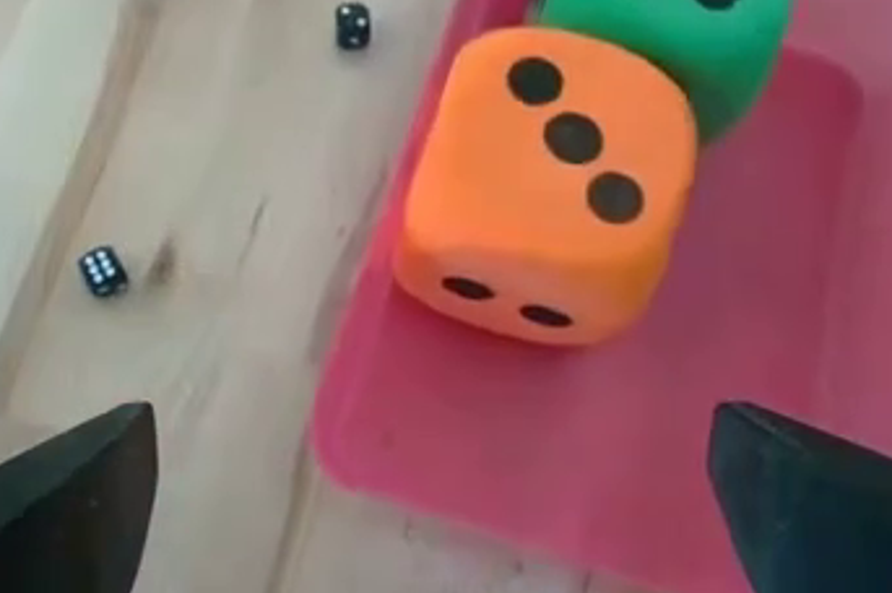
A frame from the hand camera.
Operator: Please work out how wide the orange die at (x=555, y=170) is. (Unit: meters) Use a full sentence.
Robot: To fit around the orange die at (x=555, y=170), the fingers should spread 0.078 meters.
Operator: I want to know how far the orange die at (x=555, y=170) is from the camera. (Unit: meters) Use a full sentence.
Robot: In camera coordinates, the orange die at (x=555, y=170) has a depth of 0.248 meters.
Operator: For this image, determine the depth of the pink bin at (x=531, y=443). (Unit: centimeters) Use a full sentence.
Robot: The pink bin at (x=531, y=443) has a depth from the camera of 30.5 centimeters.
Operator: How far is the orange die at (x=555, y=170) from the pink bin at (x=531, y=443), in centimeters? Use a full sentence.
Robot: The direct distance between the orange die at (x=555, y=170) and the pink bin at (x=531, y=443) works out to 10.7 centimeters.
